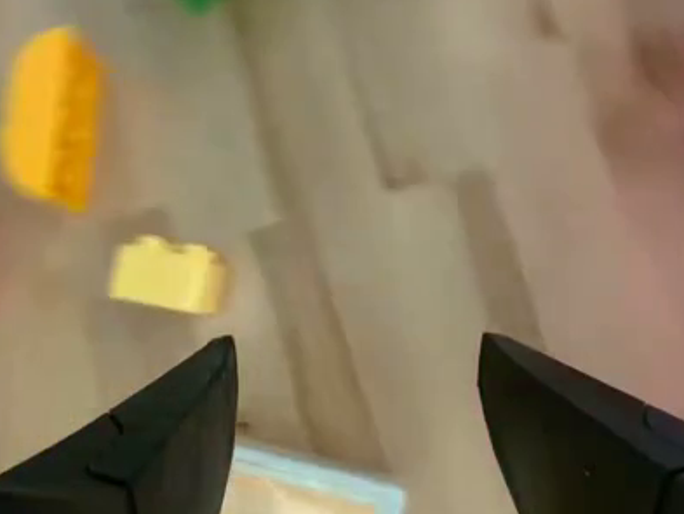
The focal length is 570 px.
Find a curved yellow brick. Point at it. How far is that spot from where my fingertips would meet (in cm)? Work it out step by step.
Where the fingertips would meet: at (372, 368), depth ~ 10.9 cm
Curved yellow brick: at (53, 94), depth ~ 20.2 cm
Forward = object depth - fingertip depth = 20.2 - 10.9 = 9.3 cm
Right of the fingertips ~ -10.5 cm
Down from the fingertips ~ -8.2 cm
Total distance = sqrt(forward**2 + right**2 + down**2) = sqrt(9.3**2 + (-10.5)**2 + (-8.2)**2) = 16.2 cm
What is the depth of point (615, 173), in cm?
22.6
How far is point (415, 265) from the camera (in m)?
0.225
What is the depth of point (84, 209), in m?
0.231
